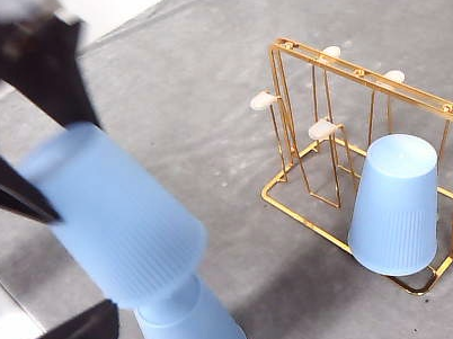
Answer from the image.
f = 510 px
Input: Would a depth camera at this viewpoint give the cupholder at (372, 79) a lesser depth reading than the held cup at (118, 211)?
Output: no
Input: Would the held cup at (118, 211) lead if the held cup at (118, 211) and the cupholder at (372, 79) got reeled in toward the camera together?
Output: yes
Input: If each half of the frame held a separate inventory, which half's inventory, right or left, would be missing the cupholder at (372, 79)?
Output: left
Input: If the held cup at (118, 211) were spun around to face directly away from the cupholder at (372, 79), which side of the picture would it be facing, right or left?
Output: left
